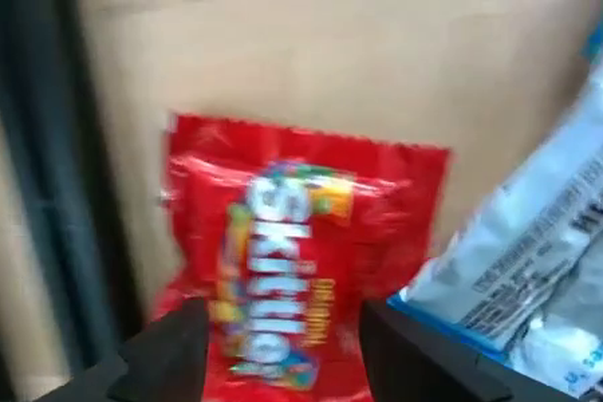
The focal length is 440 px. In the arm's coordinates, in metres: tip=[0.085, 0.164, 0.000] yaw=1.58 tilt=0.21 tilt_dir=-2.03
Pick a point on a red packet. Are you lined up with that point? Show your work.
Red packet: pixel (295, 315)
Spot straight below the gripper: (290, 317)
Gap right in the picture ≈ 0.002 m
Gap up in the picture ≈ 0.001 m
Picture right, in the arm's axes = (cos(yaw), sin(yaw)) = (cos(1.58), sin(1.58)) = (-0.009, 1.000)
Picture up, in the arm's axes = (-sin(yaw), cos(yaw)) = (-1.000, -0.009)
Move = gap right · picture right + gap up · picture up = 0.002 · (-0.009, 1.000) + 0.001 · (-1.000, -0.009) = (-0.001, 0.002) m
New position = tip + move = (0.085, 0.164) + (-0.001, 0.002) = (0.084, 0.166) m
Length of the move = √((-0.001)² + 0.002²) = 0.002 m
Lined up (within 0.02 m)? 0.002 < 0.02, so yes
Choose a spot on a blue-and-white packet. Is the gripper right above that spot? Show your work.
Blue-and-white packet: pixel (564, 267)
Spot straight below the gripper: (290, 317)
Gap right in the picture ≈ 0.062 m
Gap up in the picture ≈ 0.016 m
Picture right, in the arm's axes = (cos(yaw), sin(yaw)) = (cos(1.58), sin(1.58)) = (-0.009, 1.000)
Picture up, in the arm's axes = (-sin(yaw), cos(yaw)) = (-1.000, -0.009)
Move = gap right · picture right + gap up · picture up = 0.062 · (-0.009, 1.000) + 0.016 · (-1.000, -0.009) = (-0.017, 0.062) m
New position = tip + move = (0.085, 0.164) + (-0.017, 0.062) = (0.068, 0.226) m
Length of the move = √((-0.017)² + 0.062²) = 0.064 m
Lined up (within 0.02 m)? 0.064 ≥ 0.02, so no
